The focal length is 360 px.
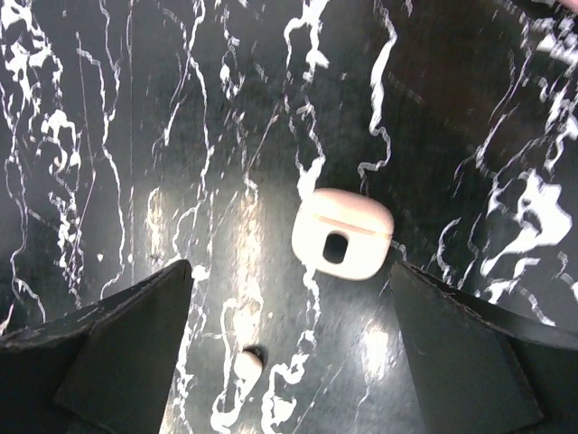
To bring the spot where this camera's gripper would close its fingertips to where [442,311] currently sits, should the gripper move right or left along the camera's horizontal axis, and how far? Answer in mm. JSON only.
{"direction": "right", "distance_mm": 43}

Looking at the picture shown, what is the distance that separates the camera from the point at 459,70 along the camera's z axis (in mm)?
184

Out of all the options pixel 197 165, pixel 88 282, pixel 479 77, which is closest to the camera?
pixel 479 77

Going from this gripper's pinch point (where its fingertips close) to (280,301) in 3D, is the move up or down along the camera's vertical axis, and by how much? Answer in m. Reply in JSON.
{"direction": "down", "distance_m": 0.033}

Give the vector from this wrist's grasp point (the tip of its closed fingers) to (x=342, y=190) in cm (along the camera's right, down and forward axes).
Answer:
(3.1, -3.7, 5.9)

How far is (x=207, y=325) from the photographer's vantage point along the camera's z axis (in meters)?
0.247

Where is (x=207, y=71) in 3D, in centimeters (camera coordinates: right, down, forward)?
(-5.3, -9.3, 22.0)

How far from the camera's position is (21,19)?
249 millimetres

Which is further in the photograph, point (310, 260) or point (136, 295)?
point (310, 260)

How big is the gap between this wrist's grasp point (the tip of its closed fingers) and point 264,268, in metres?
0.082

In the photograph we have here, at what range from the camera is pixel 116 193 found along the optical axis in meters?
0.250

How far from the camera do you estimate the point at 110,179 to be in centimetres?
25.0

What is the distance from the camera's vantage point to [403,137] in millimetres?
196

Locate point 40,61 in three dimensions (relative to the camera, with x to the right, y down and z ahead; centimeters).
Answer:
(-18.1, -11.4, 25.1)

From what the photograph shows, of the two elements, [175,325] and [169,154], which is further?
[169,154]

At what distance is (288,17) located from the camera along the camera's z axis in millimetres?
202

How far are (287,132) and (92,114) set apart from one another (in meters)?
0.143

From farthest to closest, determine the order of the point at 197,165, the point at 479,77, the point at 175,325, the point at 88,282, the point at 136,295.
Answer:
the point at 88,282, the point at 197,165, the point at 479,77, the point at 175,325, the point at 136,295

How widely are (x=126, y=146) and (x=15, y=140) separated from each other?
0.332 feet

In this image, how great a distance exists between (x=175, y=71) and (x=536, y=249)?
23.6 centimetres

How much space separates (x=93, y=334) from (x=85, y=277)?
22.5cm

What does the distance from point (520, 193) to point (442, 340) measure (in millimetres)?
127

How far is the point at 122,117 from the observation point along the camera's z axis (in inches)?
9.46

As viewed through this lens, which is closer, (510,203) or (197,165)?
(510,203)

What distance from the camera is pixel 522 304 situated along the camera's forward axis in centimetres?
19.2

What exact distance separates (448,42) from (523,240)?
4.41 inches

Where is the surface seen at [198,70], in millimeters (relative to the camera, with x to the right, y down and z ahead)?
(-59, -94, 221)
